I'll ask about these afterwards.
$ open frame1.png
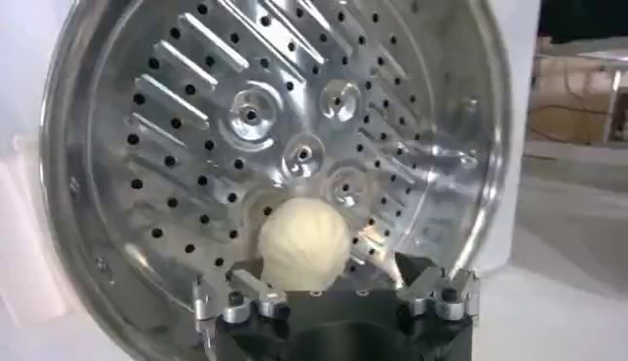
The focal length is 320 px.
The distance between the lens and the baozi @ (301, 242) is 22.3 cm.
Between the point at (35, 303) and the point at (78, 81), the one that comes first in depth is the point at (78, 81).
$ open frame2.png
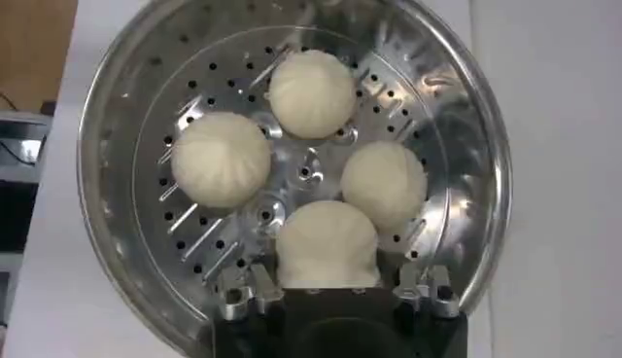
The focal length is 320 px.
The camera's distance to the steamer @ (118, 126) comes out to 21.8 cm.
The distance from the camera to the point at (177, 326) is 17.5 cm.
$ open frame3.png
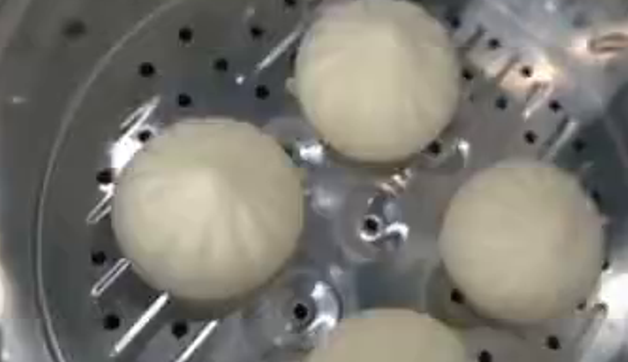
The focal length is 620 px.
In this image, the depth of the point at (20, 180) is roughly 25.4 cm.
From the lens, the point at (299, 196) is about 25.9 cm away.
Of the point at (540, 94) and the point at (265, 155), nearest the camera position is the point at (265, 155).
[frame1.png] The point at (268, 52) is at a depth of 22.1 cm.
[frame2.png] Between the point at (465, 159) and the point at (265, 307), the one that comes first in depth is the point at (265, 307).
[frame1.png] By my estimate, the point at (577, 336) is 47.1 cm from the camera.
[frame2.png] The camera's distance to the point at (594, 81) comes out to 51.9 cm.
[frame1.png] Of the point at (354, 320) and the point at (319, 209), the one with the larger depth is the point at (319, 209).
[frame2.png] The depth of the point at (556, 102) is 50.3 cm.
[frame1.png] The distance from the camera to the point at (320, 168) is 26.0 cm.
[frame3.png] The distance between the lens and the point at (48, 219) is 27.0 cm.
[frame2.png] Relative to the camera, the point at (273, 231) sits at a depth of 26.4 cm.
